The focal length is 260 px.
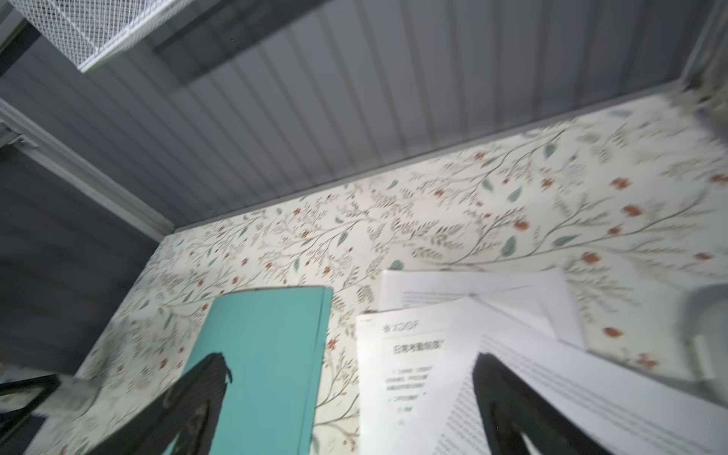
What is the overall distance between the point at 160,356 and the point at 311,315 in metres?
0.323

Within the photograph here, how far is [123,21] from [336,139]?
1.095ft

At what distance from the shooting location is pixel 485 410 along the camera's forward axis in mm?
91

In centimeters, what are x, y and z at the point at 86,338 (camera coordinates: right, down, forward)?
(-63.8, 26.4, 61.4)

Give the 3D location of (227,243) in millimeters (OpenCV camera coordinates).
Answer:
(-292, 48, 605)

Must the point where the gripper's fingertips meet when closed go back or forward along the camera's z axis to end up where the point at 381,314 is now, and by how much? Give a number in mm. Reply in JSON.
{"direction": "forward", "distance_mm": 239}

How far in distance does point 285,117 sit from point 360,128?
0.477ft

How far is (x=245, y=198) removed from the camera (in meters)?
0.684

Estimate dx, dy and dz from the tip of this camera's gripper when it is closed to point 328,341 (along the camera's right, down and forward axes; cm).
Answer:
(-3.0, 10.2, 25.5)

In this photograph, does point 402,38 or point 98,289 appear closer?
point 402,38

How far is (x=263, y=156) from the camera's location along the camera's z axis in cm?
57.3

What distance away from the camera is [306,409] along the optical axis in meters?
0.307

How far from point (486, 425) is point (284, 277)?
408mm

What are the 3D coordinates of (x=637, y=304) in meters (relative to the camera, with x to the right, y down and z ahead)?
(0.270, 0.073, 0.239)

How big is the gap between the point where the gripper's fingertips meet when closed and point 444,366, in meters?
0.229

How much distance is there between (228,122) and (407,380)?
52.6 cm

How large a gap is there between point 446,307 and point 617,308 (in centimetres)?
15.5

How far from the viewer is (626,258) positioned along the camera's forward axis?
0.263 meters

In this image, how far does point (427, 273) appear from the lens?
345mm

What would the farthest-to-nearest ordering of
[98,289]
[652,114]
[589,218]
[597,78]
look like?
[98,289]
[597,78]
[652,114]
[589,218]

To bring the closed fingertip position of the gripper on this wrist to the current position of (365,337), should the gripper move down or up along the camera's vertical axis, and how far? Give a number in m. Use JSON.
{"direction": "down", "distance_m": 0.087}

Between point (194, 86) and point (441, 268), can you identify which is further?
point (194, 86)

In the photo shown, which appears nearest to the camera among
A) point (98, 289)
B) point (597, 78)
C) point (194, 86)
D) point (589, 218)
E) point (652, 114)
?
point (589, 218)

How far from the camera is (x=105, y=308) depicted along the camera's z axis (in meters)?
0.657

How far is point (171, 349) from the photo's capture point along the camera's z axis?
474mm

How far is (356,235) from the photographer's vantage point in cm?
44.4

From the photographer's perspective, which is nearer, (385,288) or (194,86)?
(385,288)
